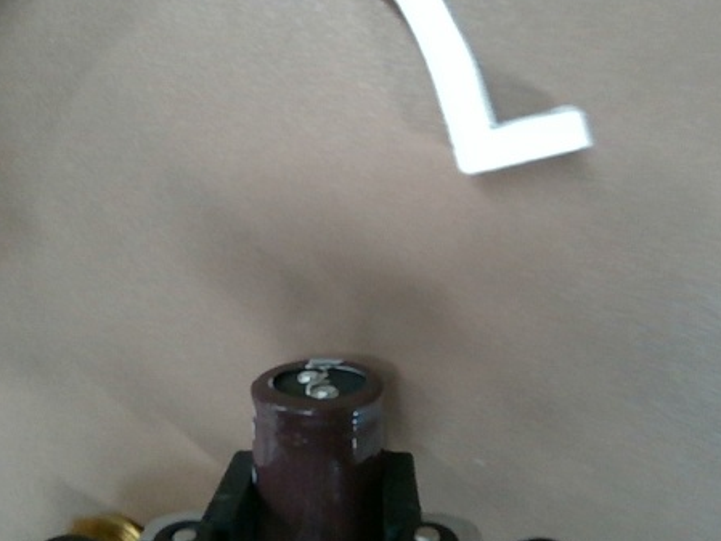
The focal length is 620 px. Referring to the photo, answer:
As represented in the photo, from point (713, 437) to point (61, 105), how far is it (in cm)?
18.7

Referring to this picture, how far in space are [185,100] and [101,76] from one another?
0.02 m

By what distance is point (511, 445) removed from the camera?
0.536ft

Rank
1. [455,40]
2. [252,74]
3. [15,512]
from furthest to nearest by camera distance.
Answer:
[15,512]
[252,74]
[455,40]

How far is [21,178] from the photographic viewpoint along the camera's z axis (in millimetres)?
166

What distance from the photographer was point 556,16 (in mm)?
141

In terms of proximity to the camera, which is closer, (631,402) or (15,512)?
(631,402)

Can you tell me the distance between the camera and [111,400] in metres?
0.18

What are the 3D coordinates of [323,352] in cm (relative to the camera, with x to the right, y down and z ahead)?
(-1.0, 2.2, 16.5)

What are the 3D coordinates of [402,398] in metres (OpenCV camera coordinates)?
(0.011, 0.034, 0.165)

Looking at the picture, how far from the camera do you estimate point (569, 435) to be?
0.527 feet

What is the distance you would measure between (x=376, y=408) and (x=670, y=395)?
0.08 metres

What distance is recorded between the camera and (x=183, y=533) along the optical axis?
0.387 ft

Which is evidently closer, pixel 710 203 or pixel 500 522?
pixel 710 203

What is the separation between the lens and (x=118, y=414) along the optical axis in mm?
177

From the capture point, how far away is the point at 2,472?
0.19 metres

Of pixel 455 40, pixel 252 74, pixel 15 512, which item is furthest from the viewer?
pixel 15 512

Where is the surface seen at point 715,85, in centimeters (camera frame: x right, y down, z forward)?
(8.0, -4.2, 13.9)

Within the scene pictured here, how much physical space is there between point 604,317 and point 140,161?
124 millimetres

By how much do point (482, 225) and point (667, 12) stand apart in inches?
2.44

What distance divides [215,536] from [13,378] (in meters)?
0.10

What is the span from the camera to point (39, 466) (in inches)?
7.27
